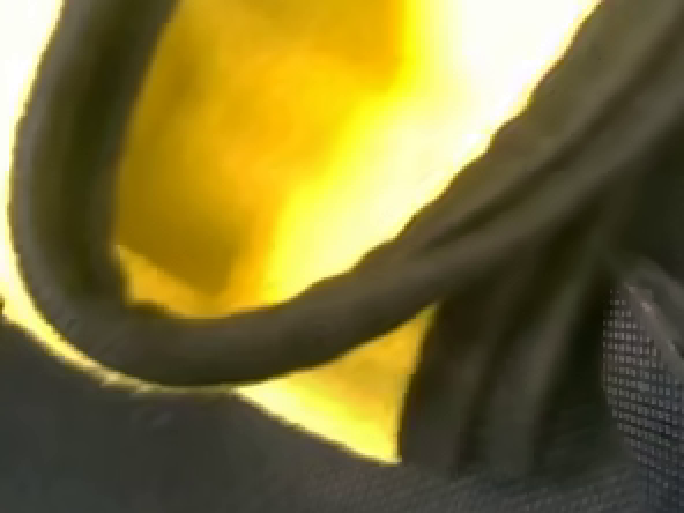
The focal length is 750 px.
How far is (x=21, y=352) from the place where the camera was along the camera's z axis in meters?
0.166

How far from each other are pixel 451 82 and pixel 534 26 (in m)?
0.014

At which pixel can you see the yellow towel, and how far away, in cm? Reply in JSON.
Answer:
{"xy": [255, 130], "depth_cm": 12.7}

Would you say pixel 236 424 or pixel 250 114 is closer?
pixel 250 114

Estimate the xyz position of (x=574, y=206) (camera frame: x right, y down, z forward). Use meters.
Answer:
(0.034, -0.007, 0.118)

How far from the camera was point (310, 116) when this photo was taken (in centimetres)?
12.8

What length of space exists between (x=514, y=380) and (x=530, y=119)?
0.042m

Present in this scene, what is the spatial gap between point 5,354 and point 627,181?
0.135 metres

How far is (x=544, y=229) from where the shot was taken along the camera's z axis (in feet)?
0.387

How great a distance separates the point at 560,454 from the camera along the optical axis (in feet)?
0.437

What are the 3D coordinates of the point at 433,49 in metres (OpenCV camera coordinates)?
(0.014, -0.033, 0.125)

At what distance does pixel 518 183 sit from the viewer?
4.54 inches

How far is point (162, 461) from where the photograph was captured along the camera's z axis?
154 mm

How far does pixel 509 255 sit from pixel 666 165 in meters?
0.034

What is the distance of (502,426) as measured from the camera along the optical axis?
0.131 metres

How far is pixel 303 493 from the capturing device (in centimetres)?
14.5

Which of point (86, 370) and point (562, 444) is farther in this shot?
point (86, 370)
